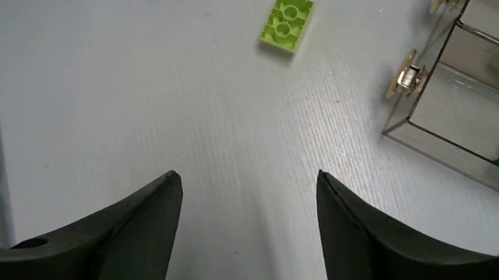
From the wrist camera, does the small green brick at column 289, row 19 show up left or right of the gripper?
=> right
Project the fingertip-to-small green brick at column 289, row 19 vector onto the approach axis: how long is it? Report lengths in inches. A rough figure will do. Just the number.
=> 7
